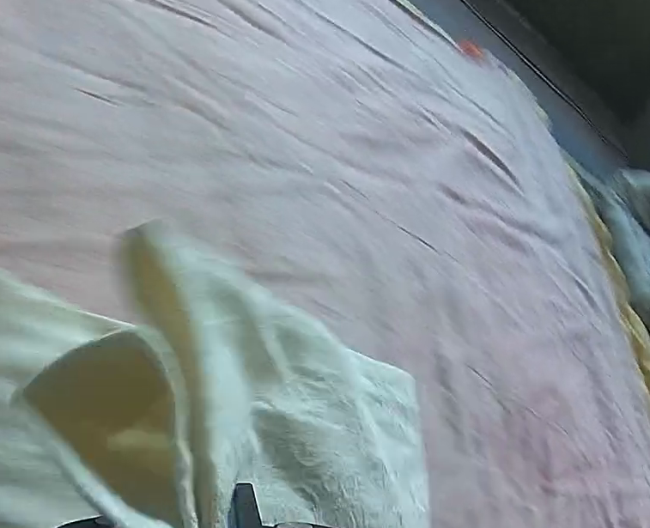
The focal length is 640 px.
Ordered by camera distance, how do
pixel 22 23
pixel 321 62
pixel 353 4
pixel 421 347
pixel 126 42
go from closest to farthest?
pixel 22 23
pixel 126 42
pixel 421 347
pixel 321 62
pixel 353 4

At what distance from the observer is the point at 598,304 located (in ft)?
2.093

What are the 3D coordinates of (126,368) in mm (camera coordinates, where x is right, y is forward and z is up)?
(-41, 128, -22)

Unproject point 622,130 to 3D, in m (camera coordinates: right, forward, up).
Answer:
(1.032, 2.007, 0.478)

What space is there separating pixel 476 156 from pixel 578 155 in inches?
30.52

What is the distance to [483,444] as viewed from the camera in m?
0.373

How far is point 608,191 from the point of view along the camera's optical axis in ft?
3.514

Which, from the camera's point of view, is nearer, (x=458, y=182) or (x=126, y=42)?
(x=126, y=42)

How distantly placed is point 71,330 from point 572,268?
56.1 cm

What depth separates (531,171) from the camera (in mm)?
701

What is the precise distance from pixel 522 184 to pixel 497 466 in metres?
0.364

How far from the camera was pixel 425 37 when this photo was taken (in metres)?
0.690

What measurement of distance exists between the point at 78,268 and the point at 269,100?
19.7 cm

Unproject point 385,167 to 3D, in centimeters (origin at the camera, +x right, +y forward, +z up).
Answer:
(4.3, 44.7, 6.7)

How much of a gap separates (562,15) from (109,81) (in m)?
1.637

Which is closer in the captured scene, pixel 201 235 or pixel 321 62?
pixel 201 235

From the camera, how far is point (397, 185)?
0.447 m

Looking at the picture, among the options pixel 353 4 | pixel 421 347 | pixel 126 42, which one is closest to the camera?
pixel 126 42

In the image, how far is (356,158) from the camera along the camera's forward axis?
42.5 cm

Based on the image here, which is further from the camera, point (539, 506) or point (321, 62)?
point (321, 62)

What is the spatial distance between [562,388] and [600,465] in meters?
0.076

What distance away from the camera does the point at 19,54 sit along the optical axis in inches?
10.33

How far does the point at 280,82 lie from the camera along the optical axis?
1.341 feet
